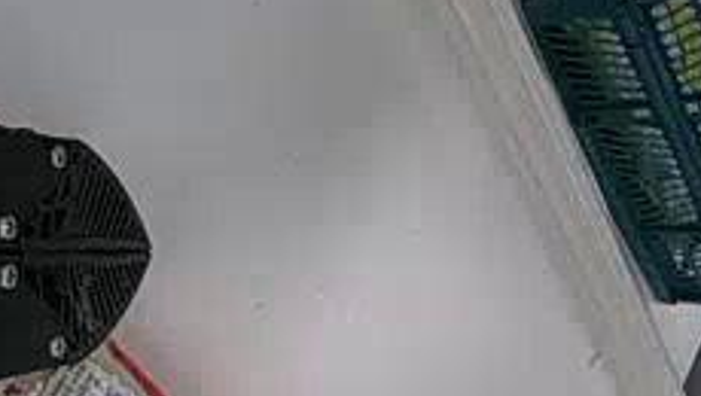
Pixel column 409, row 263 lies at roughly 0.341m from the camera.
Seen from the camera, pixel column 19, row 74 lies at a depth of 0.220m.
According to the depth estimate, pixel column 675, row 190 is 0.440m from the camera.
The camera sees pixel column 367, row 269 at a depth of 0.321m.
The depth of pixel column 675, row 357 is 0.553m.
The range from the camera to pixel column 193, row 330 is 0.258m.
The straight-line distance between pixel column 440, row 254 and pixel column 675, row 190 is 0.189m.
